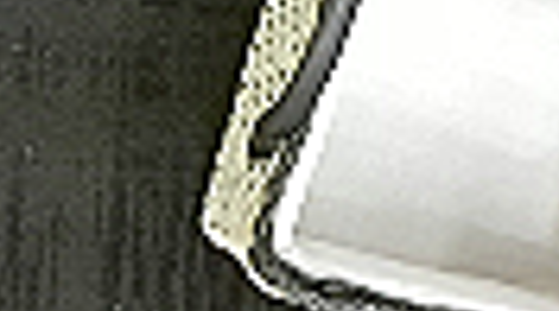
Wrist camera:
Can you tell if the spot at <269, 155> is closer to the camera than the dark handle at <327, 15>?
No.
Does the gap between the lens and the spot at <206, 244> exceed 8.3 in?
Yes.
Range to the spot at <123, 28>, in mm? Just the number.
414
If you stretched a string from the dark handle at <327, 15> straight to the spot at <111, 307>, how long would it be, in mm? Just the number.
281
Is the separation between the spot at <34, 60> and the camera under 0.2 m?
No.
